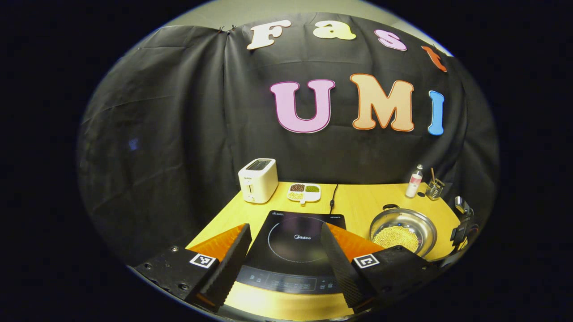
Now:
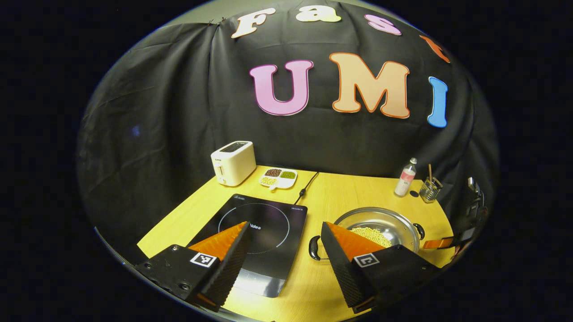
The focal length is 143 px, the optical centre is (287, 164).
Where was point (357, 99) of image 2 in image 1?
[373, 117]
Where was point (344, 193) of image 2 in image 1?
[365, 200]
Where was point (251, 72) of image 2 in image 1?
[272, 88]
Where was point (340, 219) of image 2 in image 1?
[373, 222]
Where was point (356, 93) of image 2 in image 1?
[372, 111]
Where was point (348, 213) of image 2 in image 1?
[379, 216]
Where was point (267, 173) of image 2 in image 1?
[291, 189]
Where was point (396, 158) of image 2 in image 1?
[403, 165]
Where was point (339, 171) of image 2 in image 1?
[356, 181]
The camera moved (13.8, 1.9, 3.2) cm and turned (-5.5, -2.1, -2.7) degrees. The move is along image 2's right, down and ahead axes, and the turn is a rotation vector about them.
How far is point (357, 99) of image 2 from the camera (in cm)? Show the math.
In image 1: (373, 117)
Lens distortion: too large to triangulate
Estimated depth ≈ 45.9 cm
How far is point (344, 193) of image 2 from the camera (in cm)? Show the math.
In image 1: (365, 200)
Lens distortion: too large to triangulate
Estimated depth ≈ 52.2 cm
